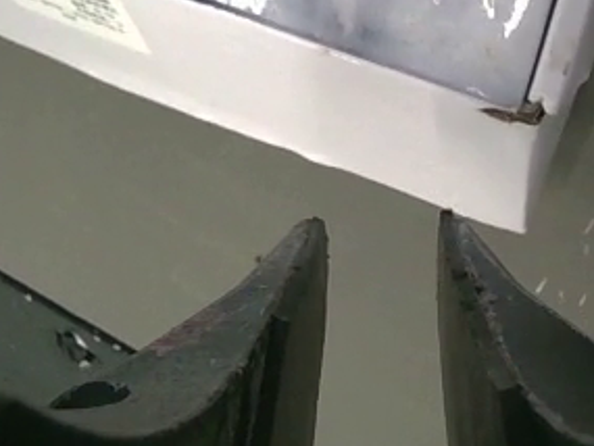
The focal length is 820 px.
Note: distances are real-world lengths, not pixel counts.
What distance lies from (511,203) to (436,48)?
0.04 meters

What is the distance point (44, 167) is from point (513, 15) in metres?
0.23

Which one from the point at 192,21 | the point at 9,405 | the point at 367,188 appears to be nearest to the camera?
the point at 9,405

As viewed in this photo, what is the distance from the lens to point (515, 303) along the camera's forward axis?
0.335 feet

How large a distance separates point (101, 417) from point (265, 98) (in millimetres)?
146

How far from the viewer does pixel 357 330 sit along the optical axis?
290 millimetres

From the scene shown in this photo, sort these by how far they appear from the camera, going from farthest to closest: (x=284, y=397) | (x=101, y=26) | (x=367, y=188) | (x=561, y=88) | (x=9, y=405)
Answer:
(x=367, y=188), (x=101, y=26), (x=561, y=88), (x=284, y=397), (x=9, y=405)

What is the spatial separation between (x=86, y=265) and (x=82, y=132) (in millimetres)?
60

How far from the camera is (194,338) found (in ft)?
0.31

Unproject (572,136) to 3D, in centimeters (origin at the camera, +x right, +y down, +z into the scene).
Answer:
(7.7, -2.4, 21.9)

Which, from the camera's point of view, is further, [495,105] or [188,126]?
[188,126]

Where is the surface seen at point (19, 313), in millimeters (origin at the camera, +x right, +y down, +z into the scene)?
(-119, 38, 379)

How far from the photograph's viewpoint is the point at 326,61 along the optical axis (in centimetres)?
17.6

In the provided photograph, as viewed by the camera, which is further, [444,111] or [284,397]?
[444,111]

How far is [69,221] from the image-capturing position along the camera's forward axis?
340 mm

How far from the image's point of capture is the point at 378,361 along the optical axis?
0.955ft

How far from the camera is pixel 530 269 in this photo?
0.24 m

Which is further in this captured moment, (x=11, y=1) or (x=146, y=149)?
(x=146, y=149)

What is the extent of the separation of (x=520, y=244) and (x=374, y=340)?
0.226 feet

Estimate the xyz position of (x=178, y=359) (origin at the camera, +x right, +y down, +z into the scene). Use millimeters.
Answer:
(-12, 14, 89)

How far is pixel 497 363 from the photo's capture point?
85 millimetres

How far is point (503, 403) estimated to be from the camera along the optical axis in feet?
0.24

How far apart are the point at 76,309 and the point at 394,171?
0.663 feet
